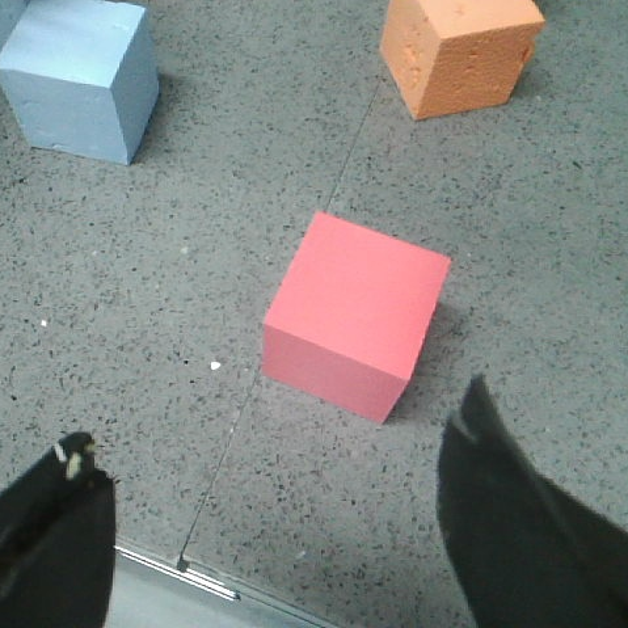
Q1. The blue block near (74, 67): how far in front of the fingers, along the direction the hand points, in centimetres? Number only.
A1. 24.4

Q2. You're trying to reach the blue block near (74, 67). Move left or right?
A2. left

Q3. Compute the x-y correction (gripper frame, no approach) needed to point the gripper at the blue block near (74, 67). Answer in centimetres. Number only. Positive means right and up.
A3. [-9.6, 6.5]

